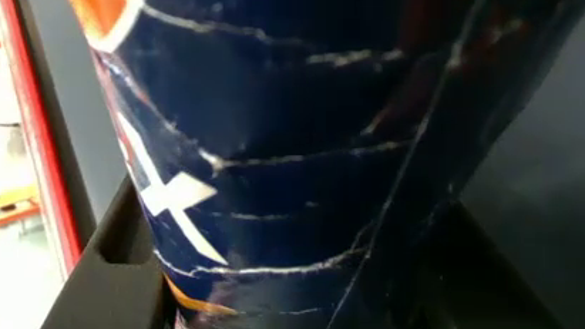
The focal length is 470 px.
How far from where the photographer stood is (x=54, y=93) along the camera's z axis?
0.744 feet

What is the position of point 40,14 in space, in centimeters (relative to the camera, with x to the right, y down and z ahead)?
(-14.7, -8.7, 25.4)

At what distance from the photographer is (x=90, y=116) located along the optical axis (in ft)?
0.724

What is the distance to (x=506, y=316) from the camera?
8.0 cm

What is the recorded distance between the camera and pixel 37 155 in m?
0.209

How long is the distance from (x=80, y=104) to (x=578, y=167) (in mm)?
234

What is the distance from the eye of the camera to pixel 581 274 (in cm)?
19.6

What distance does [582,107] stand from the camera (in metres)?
0.234

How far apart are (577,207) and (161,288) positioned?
191 mm

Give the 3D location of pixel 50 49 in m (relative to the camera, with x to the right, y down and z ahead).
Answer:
(-0.133, -0.063, 0.241)

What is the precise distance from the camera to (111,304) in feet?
0.255

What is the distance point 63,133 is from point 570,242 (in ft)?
0.749

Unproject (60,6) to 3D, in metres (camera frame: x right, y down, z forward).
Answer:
(-0.138, -0.094, 0.260)

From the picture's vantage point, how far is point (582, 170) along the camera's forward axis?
21.7cm

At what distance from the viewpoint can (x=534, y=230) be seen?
0.672ft
